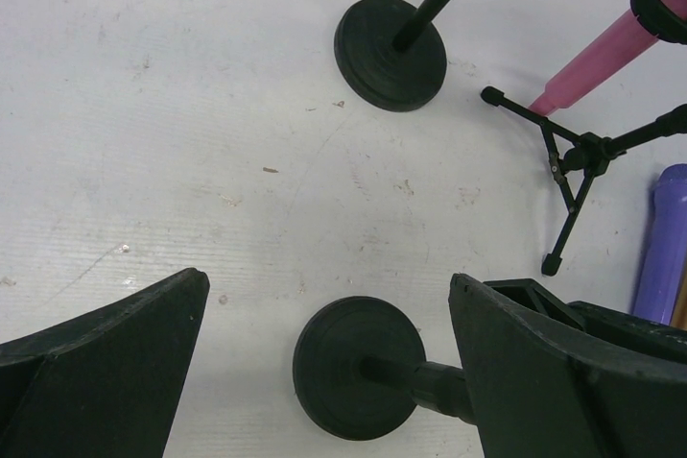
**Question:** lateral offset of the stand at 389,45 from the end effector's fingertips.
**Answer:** Roughly 47 mm right.

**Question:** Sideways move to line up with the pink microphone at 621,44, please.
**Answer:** It comes to 221 mm right.

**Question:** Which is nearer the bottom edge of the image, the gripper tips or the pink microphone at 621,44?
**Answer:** The gripper tips are nearer the bottom of the image than the pink microphone at 621,44.

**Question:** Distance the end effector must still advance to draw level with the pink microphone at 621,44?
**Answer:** About 237 mm, forward only.

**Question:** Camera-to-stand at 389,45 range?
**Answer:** Looks like 383 mm.

